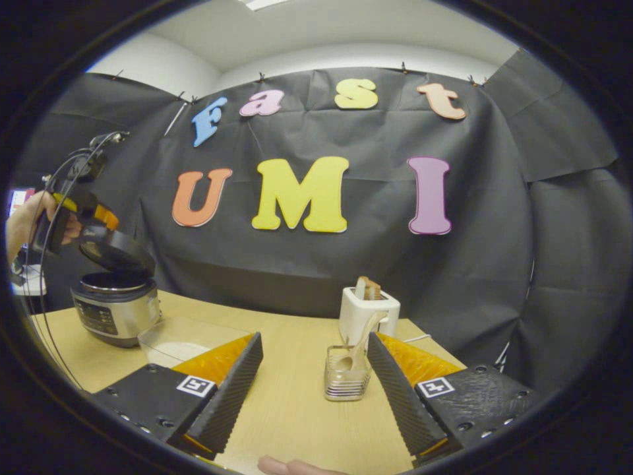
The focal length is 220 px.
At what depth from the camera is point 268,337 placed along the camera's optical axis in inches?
21.96

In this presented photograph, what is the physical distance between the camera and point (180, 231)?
0.863 meters

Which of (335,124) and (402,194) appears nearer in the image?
(402,194)

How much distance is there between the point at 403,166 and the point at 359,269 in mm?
444

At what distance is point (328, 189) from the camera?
75.6 cm

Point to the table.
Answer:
(291, 422)

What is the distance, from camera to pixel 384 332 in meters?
0.466

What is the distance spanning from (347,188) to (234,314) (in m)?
0.657

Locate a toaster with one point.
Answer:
[368,310]

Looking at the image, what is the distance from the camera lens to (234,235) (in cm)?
81.7

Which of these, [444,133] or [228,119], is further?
[228,119]

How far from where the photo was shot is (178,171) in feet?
3.036

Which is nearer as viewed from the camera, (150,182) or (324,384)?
(324,384)

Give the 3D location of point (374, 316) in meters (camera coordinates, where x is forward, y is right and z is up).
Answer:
(0.400, 0.119, -0.177)

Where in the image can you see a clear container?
(179, 340)

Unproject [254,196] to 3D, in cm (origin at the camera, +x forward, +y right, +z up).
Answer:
(82.7, -24.4, 19.0)

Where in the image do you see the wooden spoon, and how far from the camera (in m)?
(357, 346), 0.352 m

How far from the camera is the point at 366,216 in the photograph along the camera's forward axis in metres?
0.713

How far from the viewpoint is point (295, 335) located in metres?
0.597

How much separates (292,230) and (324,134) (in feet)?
1.527

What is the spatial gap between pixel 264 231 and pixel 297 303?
332 mm
